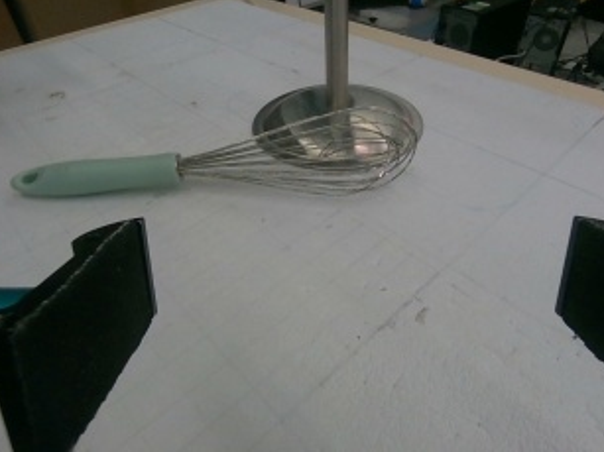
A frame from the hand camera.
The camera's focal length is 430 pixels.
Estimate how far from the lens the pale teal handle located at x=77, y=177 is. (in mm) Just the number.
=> 301
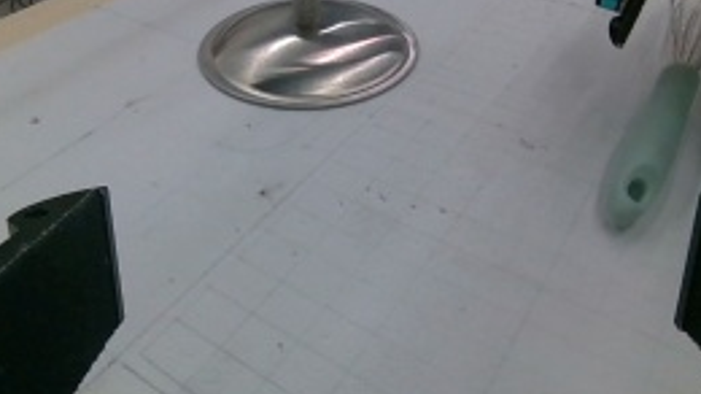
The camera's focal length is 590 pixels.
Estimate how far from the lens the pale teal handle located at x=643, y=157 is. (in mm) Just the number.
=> 280
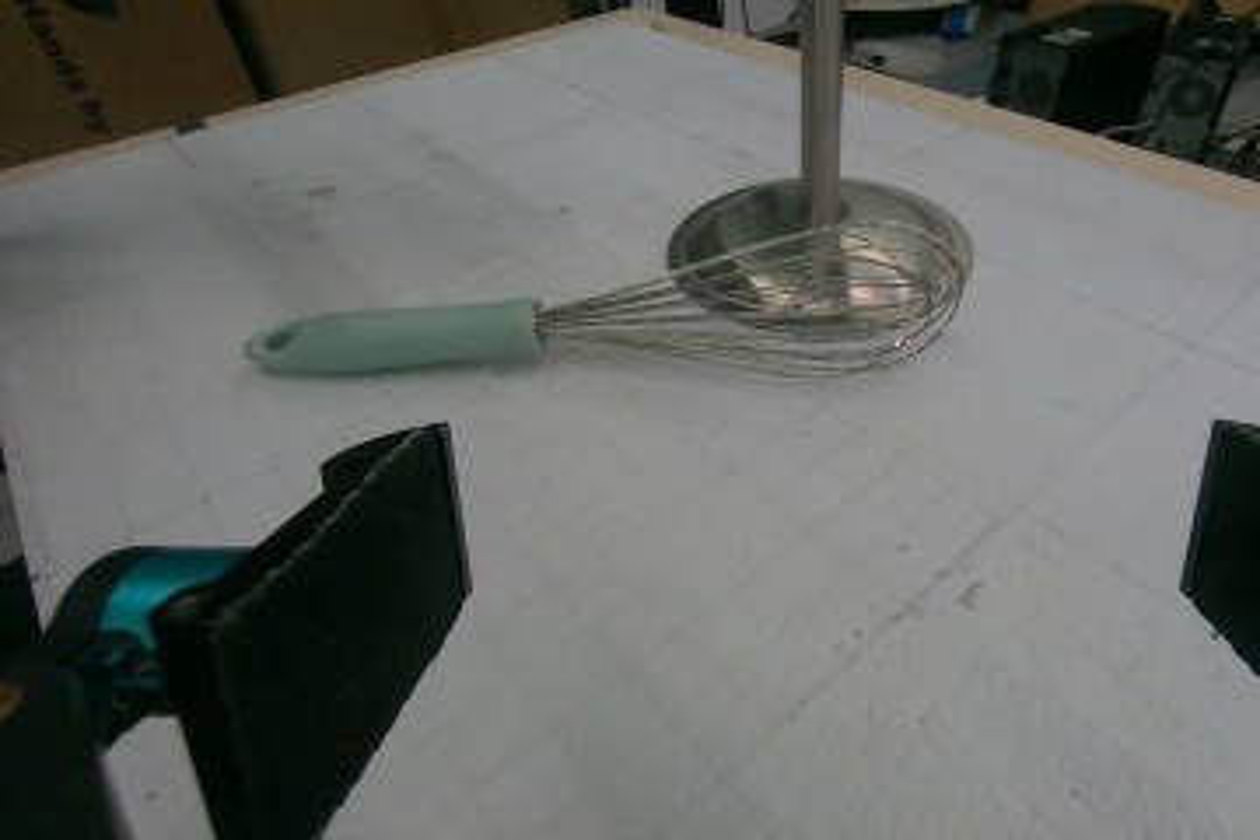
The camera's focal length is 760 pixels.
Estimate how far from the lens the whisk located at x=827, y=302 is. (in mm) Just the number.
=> 333
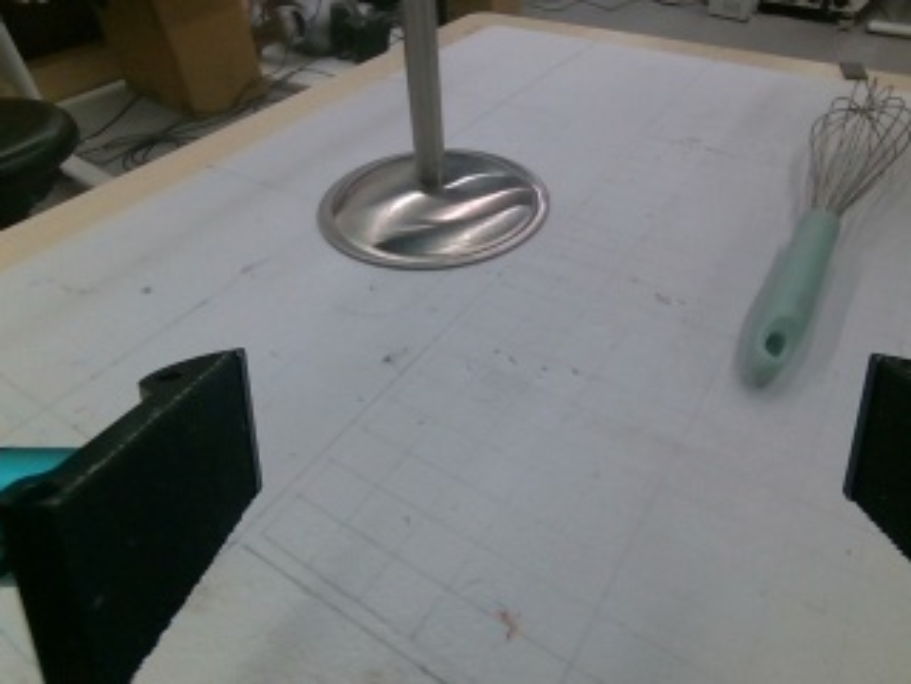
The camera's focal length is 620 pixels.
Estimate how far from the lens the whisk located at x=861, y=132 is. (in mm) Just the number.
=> 473
